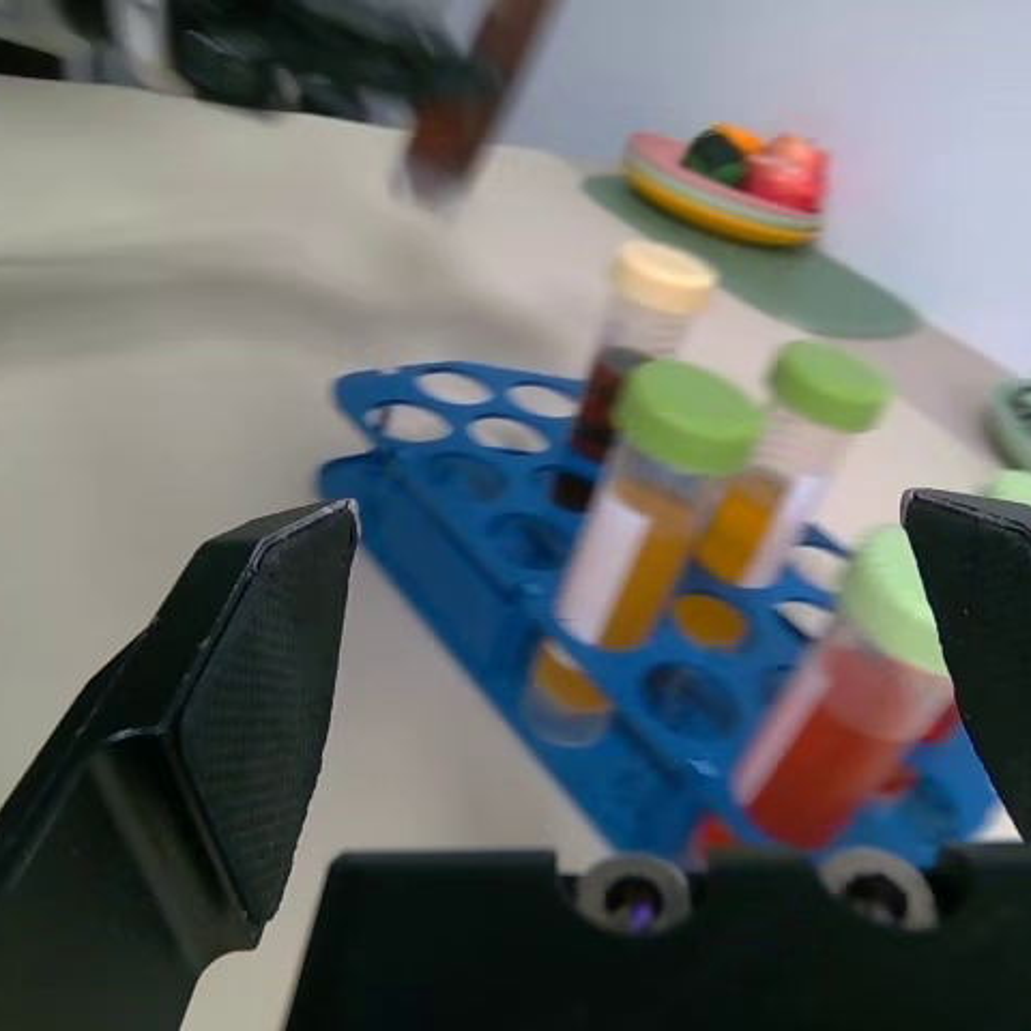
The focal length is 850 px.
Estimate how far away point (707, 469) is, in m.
0.208
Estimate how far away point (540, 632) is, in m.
0.248
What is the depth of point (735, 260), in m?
0.717
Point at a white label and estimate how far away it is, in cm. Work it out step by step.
Location: (617, 527)
Opposite edges: (574, 555), (628, 575)
Apparent span = sqrt((628 - 574)^2 + (575 - 555)^2) = 58 px
True span: about 1.6 cm
Distance = focal length * true span / apparent span = 850 * 1.6 / 58 = 23.4 cm
